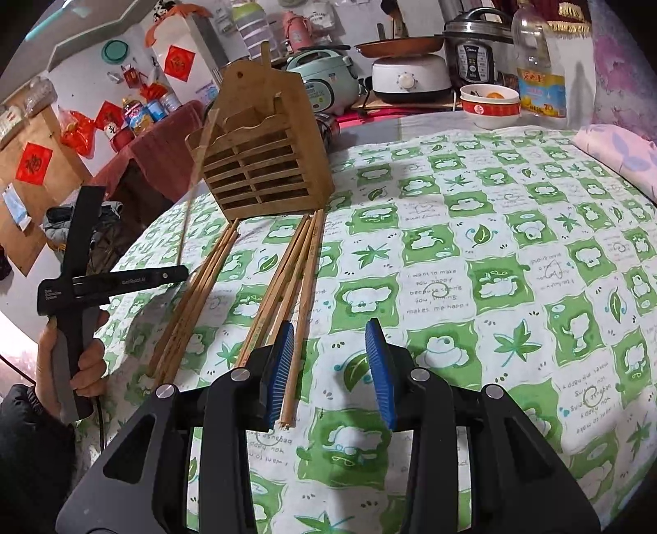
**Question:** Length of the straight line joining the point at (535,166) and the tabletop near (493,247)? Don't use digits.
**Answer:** seventeen centimetres

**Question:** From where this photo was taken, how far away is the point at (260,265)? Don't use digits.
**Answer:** twenty-three centimetres

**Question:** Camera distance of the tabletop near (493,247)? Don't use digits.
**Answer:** sixteen centimetres

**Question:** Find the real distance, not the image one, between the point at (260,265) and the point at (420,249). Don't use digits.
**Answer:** fourteen centimetres

